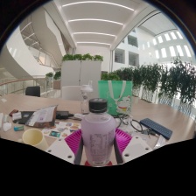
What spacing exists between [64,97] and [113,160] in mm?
927

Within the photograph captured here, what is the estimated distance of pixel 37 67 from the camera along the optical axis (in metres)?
2.864

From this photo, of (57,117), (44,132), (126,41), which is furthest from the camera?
(126,41)

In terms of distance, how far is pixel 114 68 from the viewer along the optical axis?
6419 mm

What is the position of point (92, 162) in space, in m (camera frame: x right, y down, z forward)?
(-0.013, 0.134, 0.114)

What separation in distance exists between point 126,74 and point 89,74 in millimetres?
2231

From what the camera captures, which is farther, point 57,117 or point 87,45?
point 87,45

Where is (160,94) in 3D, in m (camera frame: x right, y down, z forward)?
(2.186, -0.092, 2.010)

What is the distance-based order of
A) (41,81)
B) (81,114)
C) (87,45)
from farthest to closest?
1. (87,45)
2. (41,81)
3. (81,114)

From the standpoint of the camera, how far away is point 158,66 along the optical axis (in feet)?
6.345

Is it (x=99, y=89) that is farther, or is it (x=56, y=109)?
(x=99, y=89)

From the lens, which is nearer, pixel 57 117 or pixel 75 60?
pixel 57 117

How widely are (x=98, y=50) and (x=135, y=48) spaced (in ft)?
11.822

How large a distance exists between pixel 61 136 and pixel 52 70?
576.9 cm

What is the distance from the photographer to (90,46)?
6.388 meters

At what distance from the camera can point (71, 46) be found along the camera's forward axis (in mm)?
6157

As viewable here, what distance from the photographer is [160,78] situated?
6.300 feet

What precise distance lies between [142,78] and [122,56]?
437.8 cm

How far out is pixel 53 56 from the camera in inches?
178.04

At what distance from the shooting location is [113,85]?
514 mm

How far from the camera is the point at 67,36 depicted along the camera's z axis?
4.321m

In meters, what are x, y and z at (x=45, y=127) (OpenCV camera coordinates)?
(-0.281, 0.159, 0.312)

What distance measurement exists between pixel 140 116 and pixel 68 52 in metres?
8.249
